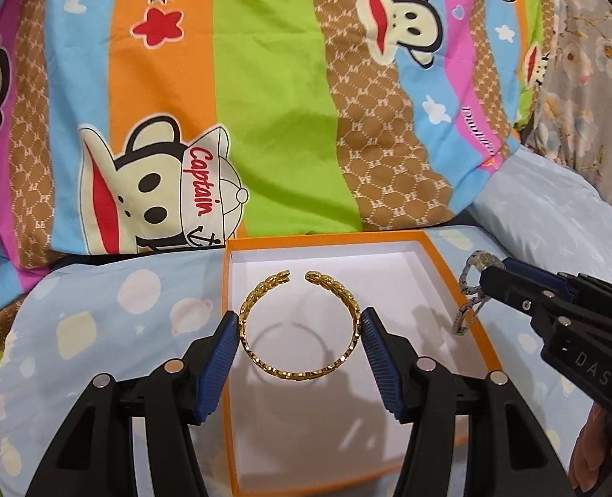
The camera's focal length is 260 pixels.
Can you tell me whether the pale blue bed cover at [118, 323] or the striped cartoon blanket at [272, 96] is closer to the camera?
The pale blue bed cover

Estimate depth: the point at [178, 286].
22.0 cm

How far is the orange box at [456, 295] from me, looking through this camera?
21.8 cm

